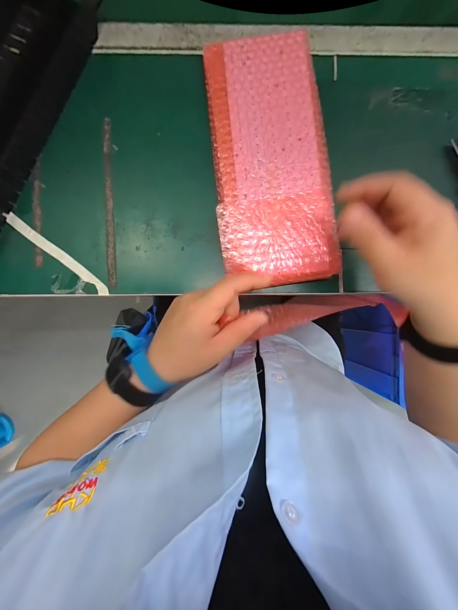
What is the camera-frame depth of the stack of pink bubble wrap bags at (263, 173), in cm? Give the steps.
Edges: (253, 37), (284, 284)
Actual size parallel to the image plane ≈ 28.5 cm
Size in the image = √((284 − 253)² + (284 − 37)²) = 249 px
Focal length ≈ 240 px
Distance from the camera = focal length × actual size ÷ size in the image = 240 × 28.5 ÷ 249 = 27.5 cm
